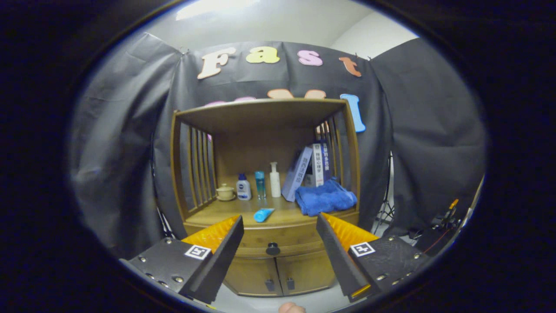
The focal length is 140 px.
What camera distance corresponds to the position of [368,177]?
2.597ft

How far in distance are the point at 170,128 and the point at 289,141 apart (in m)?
0.68

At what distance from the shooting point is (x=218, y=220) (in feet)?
1.22

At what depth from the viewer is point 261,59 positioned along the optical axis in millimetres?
724

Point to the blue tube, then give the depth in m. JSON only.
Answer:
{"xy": [263, 214], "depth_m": 0.365}

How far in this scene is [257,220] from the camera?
355mm

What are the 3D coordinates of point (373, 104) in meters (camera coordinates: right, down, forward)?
(0.671, -0.474, 0.787)

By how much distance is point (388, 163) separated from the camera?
84.5 cm

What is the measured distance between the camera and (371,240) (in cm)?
7.6

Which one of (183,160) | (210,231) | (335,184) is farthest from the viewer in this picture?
(183,160)

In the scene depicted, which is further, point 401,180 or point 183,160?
point 401,180

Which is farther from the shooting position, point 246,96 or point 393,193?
point 393,193

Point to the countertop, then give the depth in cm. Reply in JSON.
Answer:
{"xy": [243, 209], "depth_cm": 48.0}

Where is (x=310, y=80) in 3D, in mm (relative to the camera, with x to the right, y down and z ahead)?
(191, -597, 754)

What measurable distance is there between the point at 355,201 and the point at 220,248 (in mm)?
383

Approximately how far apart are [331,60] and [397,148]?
0.92 m

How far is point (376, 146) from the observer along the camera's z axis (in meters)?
0.78

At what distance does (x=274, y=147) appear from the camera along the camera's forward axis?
701 millimetres

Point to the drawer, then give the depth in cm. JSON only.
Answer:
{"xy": [273, 240], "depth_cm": 33.1}

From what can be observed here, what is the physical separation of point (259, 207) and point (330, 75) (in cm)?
101.8
